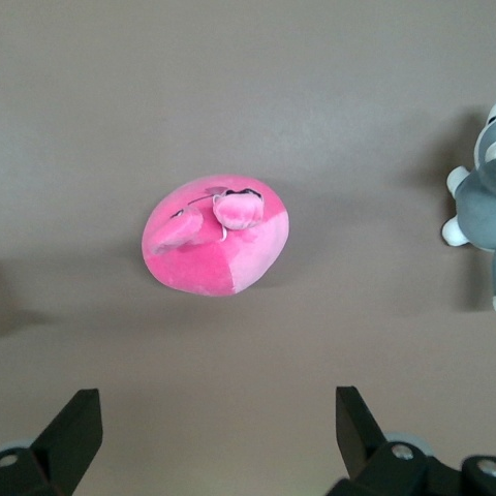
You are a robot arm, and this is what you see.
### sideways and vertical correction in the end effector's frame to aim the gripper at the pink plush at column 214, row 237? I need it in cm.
Go 2.0 cm to the left and 4.2 cm up.

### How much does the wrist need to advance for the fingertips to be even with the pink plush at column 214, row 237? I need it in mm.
Estimated 271 mm.

